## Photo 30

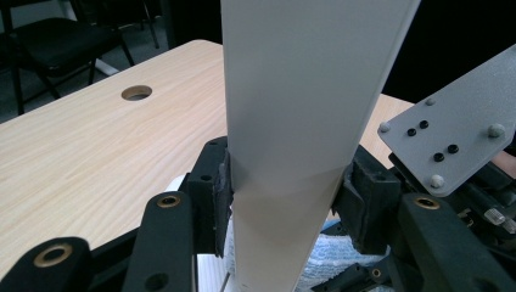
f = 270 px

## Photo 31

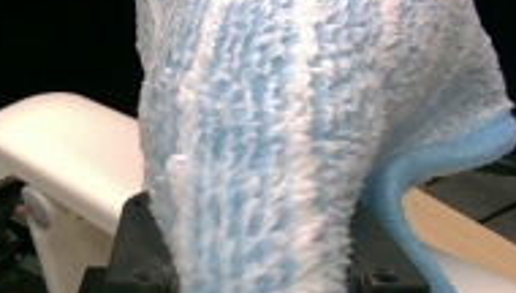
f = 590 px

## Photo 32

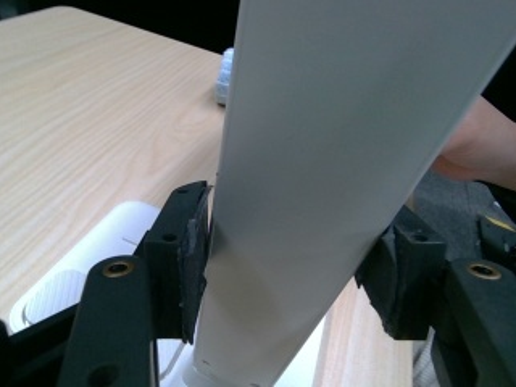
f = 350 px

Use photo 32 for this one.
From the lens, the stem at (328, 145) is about 69 millimeters away.
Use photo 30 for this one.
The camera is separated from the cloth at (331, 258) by 183 millimeters.
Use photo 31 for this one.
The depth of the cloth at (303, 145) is 84 millimeters.
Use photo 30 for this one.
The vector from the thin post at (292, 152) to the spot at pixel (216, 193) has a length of 26 millimeters.
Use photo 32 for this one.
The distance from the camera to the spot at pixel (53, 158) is 307 millimeters.
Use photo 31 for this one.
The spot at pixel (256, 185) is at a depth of 81 millimeters.
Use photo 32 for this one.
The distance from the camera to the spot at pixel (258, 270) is 95 millimeters.
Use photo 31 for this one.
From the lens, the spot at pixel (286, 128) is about 84 millimeters away.
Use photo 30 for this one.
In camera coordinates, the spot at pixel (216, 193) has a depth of 77 millimeters.
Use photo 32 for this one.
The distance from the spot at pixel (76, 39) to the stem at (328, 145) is 547 millimeters.
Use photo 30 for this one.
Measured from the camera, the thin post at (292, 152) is 83 millimeters away.
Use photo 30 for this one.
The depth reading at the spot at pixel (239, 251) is 141 millimeters.
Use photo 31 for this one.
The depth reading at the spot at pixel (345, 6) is 93 millimeters.
